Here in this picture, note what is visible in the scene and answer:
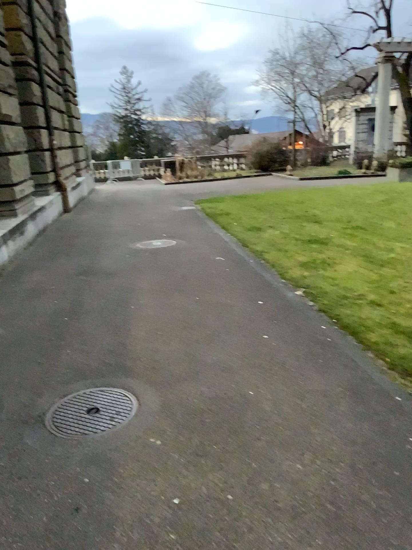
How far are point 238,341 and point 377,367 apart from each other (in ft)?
3.43

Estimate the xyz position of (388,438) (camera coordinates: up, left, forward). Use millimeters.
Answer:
(-868, -941, 2344)

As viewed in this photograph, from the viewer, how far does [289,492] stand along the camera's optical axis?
2016 mm

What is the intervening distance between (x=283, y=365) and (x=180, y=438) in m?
1.03

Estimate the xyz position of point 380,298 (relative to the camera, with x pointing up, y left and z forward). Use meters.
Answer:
(-0.28, -1.64, 4.27)

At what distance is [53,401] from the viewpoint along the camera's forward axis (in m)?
2.84

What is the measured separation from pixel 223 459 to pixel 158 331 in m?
1.74

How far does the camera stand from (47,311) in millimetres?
4406

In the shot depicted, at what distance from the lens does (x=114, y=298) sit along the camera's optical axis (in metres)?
4.73

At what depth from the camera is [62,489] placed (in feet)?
6.88

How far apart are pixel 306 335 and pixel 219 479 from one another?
1768 millimetres

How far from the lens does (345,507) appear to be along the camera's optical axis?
1.91 m

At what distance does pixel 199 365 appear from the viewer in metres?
3.24

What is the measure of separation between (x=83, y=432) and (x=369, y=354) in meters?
2.01

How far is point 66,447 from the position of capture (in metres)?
2.41

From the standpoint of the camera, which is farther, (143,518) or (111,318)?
(111,318)

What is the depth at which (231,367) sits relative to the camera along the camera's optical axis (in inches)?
125

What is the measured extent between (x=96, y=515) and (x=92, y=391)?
1.09m

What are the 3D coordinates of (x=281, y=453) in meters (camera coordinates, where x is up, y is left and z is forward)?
(-0.92, -0.38, 2.27)
